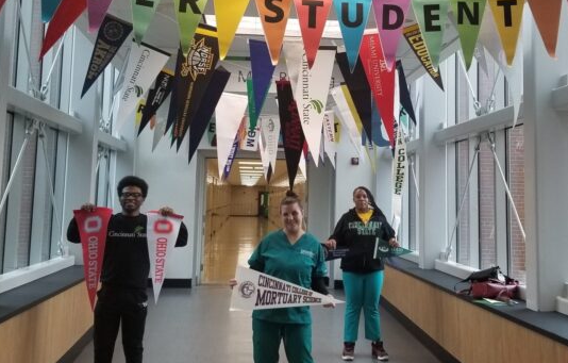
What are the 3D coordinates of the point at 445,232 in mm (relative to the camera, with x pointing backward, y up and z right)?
(-5906, -619, 1959)

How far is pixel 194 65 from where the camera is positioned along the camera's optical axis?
3958 mm

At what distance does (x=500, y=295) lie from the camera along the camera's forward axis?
12.2 ft

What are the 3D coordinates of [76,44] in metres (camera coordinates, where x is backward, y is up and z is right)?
(-5.37, 1.52, -2.30)

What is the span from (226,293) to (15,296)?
181 inches

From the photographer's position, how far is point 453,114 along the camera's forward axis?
5852 millimetres

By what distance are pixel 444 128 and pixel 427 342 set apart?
2450mm

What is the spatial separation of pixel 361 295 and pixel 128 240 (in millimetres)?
2220

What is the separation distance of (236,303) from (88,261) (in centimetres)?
117

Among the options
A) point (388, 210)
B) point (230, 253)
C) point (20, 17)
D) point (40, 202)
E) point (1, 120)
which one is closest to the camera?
point (1, 120)

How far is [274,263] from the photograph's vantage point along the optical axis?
291cm

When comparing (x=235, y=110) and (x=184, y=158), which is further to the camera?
(x=184, y=158)

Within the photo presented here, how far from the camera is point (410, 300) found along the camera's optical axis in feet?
18.6

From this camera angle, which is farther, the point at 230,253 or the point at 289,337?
the point at 230,253

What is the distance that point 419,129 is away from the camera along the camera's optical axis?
6117 mm

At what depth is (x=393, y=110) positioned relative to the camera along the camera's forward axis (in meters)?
3.58

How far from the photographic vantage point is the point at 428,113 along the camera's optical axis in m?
6.04

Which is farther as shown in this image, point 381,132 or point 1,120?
point 381,132

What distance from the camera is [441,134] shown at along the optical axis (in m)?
5.70

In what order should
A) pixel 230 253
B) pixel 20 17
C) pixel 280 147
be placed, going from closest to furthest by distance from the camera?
pixel 20 17 → pixel 280 147 → pixel 230 253

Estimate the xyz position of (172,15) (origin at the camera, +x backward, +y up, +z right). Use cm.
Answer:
(-443, 152, -102)

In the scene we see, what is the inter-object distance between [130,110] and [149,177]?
4.04m

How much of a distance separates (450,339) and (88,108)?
14.5 feet
